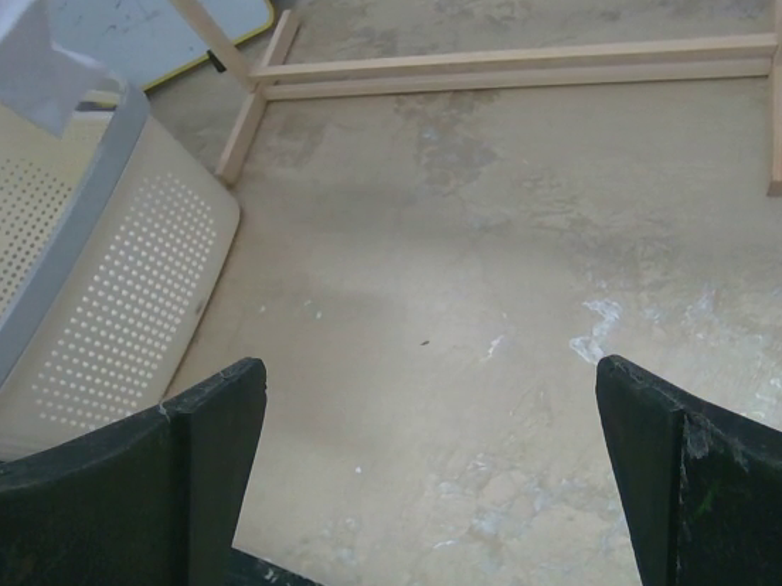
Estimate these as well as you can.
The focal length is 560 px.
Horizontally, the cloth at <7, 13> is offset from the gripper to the left.
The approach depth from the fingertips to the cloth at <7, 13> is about 0.300 meters.
